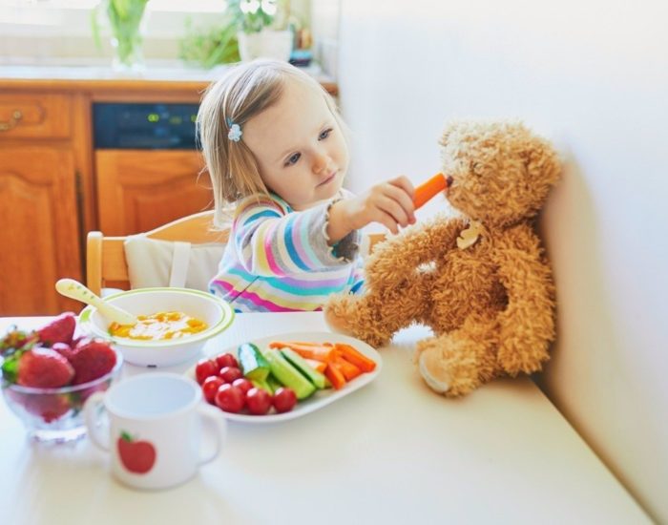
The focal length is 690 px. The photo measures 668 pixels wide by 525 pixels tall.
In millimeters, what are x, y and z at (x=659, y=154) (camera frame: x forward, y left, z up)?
(540, -255, 85)

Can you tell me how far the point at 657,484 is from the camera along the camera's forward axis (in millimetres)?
568

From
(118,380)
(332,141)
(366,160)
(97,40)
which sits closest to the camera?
(118,380)

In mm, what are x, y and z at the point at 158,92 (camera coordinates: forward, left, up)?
(2029, 515, 501)

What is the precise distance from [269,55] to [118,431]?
182cm

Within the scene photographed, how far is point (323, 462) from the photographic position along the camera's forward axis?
0.61 meters

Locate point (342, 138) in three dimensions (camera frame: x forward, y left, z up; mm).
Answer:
(1052, -12, 188)

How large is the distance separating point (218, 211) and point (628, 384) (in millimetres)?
702

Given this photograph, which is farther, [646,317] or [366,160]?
[366,160]

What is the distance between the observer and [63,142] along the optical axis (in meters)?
2.01

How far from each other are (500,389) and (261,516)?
0.32 m

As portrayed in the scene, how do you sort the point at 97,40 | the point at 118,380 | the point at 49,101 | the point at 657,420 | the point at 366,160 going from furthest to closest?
the point at 97,40, the point at 49,101, the point at 366,160, the point at 118,380, the point at 657,420

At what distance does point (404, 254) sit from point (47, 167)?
155 cm

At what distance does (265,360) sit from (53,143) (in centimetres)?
155

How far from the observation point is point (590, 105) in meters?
0.63

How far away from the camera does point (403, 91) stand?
1.27 m

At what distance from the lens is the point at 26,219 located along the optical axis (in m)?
2.07

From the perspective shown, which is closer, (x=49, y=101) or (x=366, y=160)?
(x=366, y=160)

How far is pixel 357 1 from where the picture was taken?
170cm

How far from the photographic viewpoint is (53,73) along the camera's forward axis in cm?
201

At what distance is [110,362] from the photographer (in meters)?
0.64

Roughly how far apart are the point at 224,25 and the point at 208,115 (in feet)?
4.82

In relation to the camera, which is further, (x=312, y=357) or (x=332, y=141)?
(x=332, y=141)
